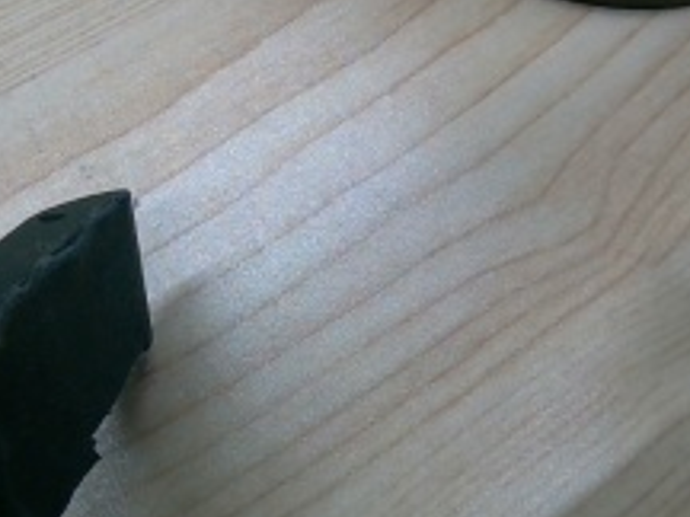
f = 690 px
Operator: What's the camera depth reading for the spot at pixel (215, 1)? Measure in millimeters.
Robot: 124 millimetres.
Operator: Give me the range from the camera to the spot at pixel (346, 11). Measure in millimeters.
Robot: 122 millimetres.
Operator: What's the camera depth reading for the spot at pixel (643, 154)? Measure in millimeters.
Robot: 108 millimetres.
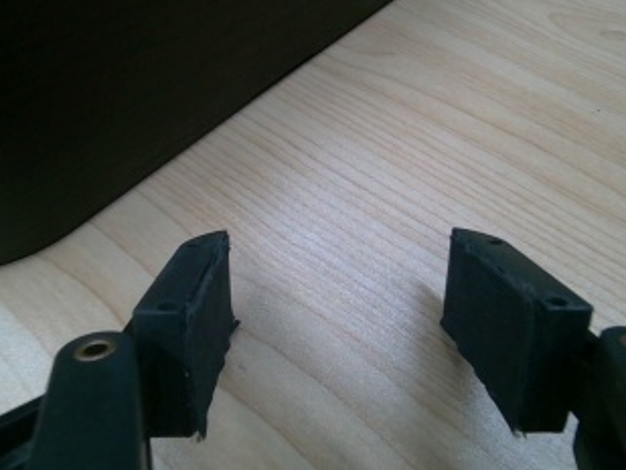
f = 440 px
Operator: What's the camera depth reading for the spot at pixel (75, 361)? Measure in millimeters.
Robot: 59 millimetres.
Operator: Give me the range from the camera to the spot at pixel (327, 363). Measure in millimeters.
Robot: 102 millimetres.
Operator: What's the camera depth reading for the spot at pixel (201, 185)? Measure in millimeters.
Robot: 128 millimetres.
